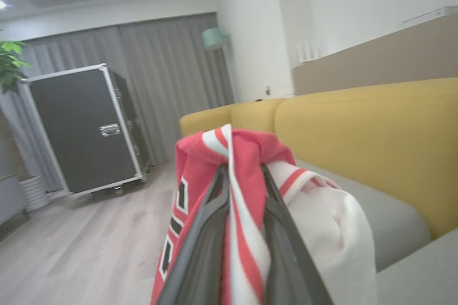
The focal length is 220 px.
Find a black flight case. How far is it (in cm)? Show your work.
Location: (87, 129)
Edge pixels: (68, 70), (107, 188)
Apparent size = sqrt((107 - 68)^2 + (188 - 70)^2) = 124 px
Physical size ≈ 118.6 cm
Distance from the camera = focal length * physical size / apparent size = 220 * 118.6 / 124 = 210.4 cm
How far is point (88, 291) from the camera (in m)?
1.056
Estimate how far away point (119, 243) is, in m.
1.426
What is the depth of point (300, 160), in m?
1.243
